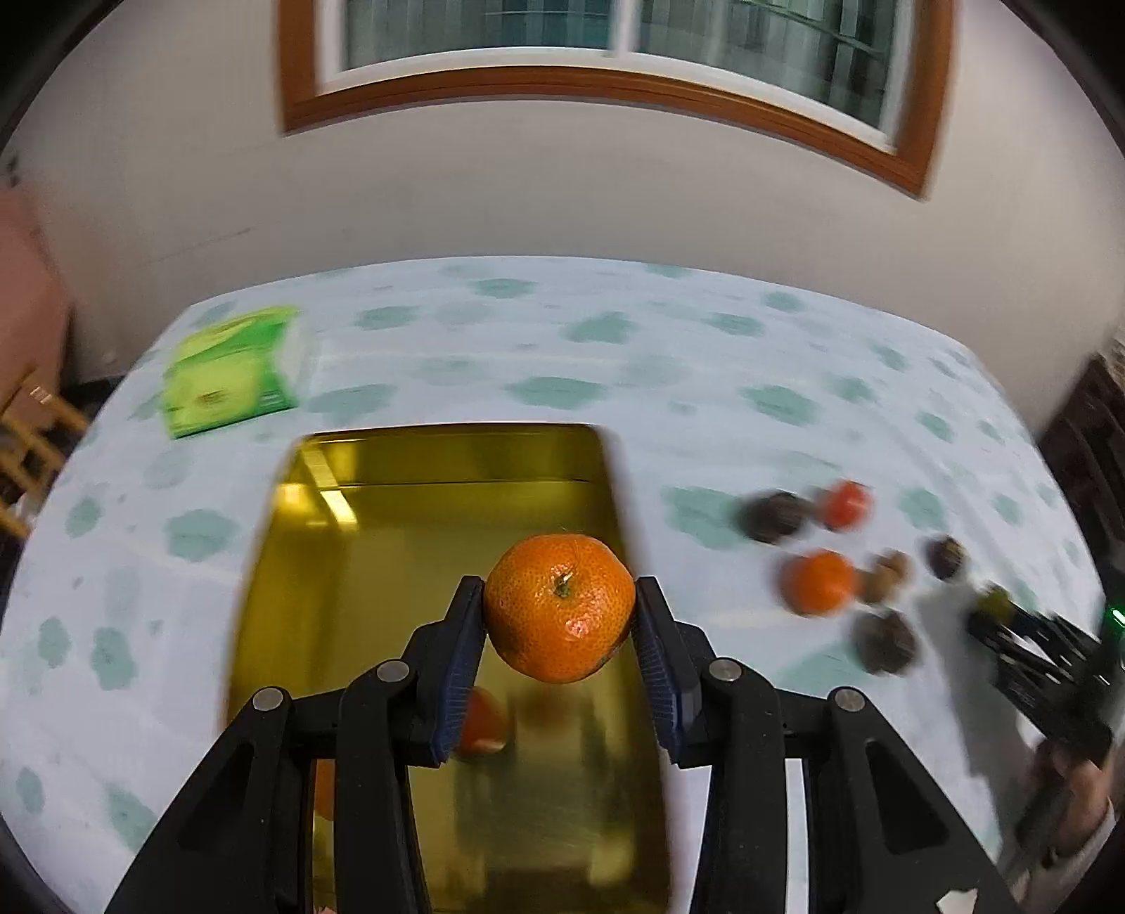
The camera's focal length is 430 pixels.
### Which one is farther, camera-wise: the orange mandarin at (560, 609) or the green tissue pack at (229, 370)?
The green tissue pack

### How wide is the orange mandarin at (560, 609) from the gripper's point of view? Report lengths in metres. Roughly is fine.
0.04 metres

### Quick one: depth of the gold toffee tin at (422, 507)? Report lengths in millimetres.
244 millimetres

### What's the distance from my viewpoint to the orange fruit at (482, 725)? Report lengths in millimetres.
155 millimetres

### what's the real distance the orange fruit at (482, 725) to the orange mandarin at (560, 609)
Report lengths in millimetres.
94 millimetres

